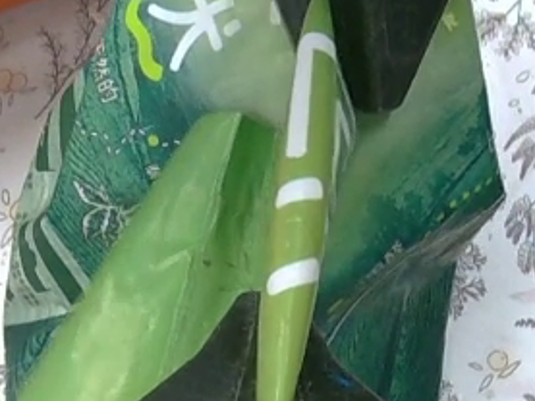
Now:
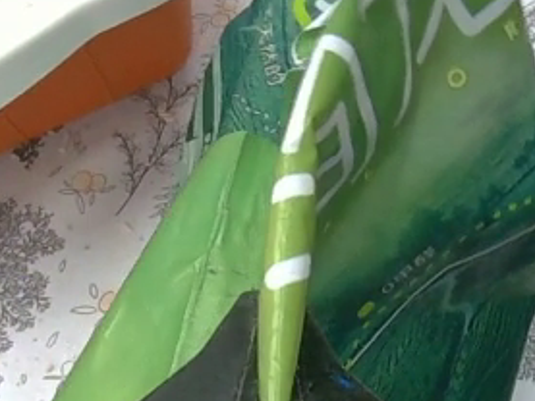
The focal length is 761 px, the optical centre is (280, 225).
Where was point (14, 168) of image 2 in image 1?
out of view
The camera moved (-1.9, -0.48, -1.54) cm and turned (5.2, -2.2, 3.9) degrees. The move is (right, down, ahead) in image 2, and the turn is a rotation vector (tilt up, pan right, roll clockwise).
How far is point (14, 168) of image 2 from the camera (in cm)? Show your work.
In image 1: out of view, so can't triangulate
Depth ≈ 35.2 cm
